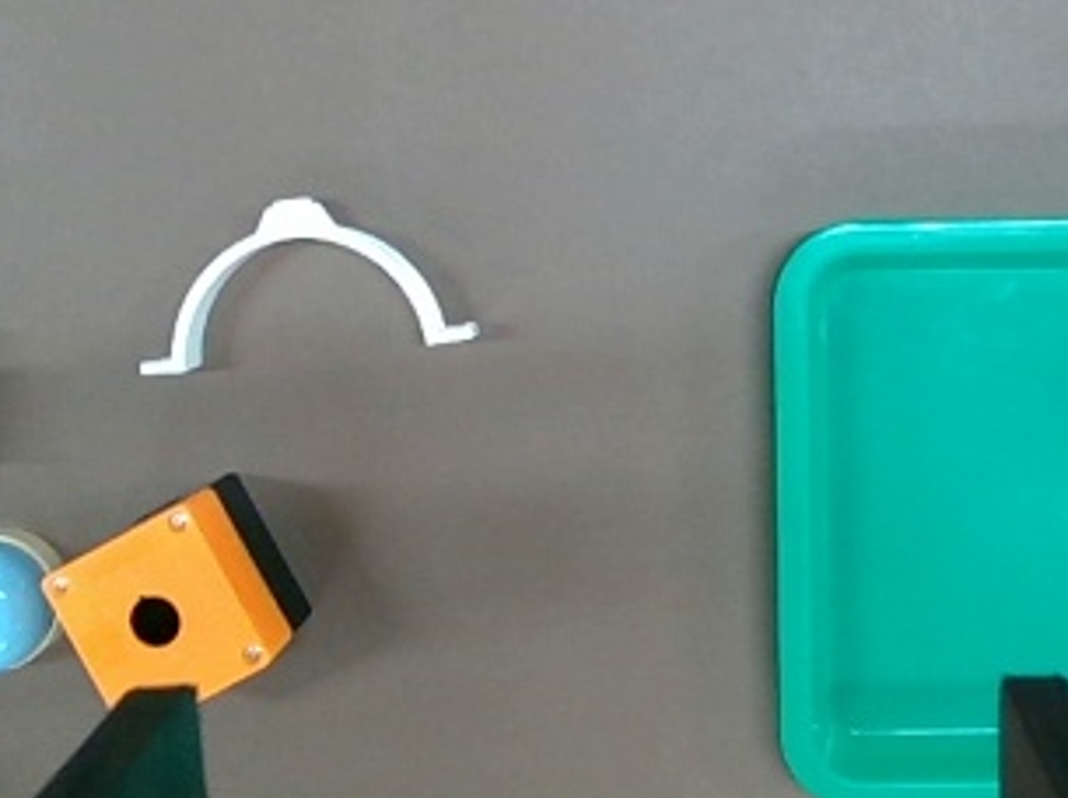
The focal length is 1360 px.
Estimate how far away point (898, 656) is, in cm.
62.0
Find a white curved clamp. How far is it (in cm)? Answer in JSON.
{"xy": [288, 222], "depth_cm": 60.9}
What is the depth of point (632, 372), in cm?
62.0
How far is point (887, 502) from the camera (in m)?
0.618
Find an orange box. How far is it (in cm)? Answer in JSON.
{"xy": [187, 600], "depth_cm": 56.6}
